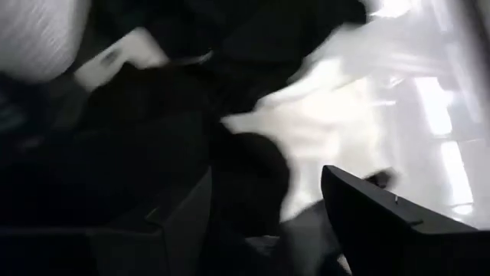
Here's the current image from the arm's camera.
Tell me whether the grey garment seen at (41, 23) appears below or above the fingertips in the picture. above
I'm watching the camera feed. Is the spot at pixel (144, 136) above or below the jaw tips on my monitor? above
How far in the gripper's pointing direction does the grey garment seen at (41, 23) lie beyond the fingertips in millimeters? 35 mm
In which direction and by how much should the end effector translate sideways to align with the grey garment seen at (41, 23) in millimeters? left by 108 mm
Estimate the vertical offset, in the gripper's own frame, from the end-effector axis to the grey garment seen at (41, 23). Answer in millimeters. up by 66 mm
